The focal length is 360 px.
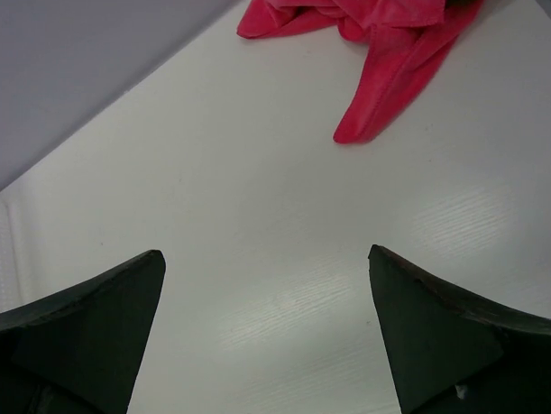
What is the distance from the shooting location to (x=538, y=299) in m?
0.306

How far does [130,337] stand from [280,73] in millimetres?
412

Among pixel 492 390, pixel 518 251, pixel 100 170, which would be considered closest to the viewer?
pixel 492 390

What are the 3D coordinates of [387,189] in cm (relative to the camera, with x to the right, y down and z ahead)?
(11.9, -1.8, 37.9)

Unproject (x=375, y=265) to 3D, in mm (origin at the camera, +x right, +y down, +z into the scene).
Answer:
(40, 23, 142)

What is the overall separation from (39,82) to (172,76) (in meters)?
0.186

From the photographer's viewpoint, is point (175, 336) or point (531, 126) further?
point (175, 336)

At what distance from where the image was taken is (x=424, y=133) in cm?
37.2

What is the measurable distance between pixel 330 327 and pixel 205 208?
0.221m

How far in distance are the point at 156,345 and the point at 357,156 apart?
355 millimetres

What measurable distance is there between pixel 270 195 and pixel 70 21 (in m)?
0.336

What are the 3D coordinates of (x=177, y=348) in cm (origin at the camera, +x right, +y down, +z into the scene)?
(-12.7, 18.3, 45.8)

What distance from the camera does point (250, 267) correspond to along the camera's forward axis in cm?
43.3

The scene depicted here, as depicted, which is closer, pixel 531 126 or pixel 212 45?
pixel 531 126

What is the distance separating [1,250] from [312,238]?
0.555 meters

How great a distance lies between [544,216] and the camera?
0.315 metres

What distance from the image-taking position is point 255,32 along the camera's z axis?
0.467 meters

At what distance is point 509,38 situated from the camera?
35.3 centimetres

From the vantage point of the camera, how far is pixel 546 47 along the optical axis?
1.110 feet

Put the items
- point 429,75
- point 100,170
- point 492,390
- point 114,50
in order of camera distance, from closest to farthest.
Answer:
1. point 492,390
2. point 429,75
3. point 114,50
4. point 100,170

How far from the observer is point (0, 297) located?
0.571 metres

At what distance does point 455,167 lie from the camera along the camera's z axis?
0.354 metres
